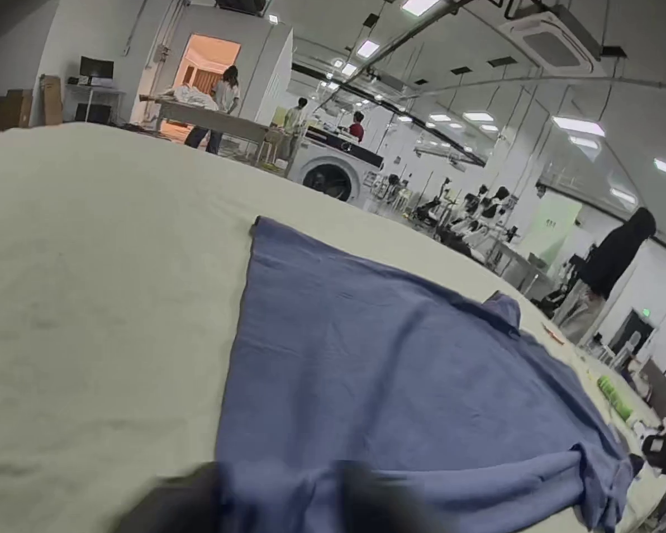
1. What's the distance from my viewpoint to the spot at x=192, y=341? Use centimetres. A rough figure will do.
20 cm.
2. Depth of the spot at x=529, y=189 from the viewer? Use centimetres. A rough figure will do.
678 cm.
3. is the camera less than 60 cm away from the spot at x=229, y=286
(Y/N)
Y.
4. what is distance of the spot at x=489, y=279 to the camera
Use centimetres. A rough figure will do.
117 cm.
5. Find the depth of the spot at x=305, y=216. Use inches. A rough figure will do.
26 in.
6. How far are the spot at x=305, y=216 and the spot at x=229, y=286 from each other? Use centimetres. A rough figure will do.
40 cm.
